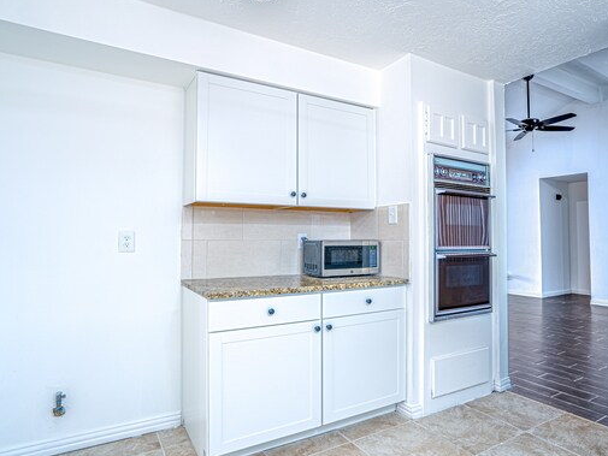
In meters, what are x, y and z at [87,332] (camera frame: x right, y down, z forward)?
(-1.19, 0.58, 2.25)

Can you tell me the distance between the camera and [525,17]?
82.6 inches

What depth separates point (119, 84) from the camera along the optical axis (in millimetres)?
2375

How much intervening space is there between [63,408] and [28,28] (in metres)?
1.89

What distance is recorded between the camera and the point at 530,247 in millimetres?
7278

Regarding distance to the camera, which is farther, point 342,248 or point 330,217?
point 330,217

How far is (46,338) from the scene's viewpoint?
2.17 meters

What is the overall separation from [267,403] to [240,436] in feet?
0.64

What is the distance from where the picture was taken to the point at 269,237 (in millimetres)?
2736

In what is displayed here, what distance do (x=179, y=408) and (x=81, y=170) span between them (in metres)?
1.51

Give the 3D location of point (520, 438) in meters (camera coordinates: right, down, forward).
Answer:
(1.22, 1.19, 2.15)

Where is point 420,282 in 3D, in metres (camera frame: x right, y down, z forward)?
(0.75, 0.34, 2.47)

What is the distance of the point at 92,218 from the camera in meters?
2.29

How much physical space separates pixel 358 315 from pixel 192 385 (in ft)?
3.29

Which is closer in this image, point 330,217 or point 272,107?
point 272,107

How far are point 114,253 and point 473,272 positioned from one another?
7.49ft

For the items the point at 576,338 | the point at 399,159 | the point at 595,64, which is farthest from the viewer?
the point at 595,64

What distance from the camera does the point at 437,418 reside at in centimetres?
244

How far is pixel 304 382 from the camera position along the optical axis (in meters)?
2.14

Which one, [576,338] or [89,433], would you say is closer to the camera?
[89,433]

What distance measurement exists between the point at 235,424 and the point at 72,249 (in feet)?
4.20

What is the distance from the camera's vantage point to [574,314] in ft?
18.1

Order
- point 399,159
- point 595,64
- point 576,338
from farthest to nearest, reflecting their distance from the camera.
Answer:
1. point 595,64
2. point 576,338
3. point 399,159
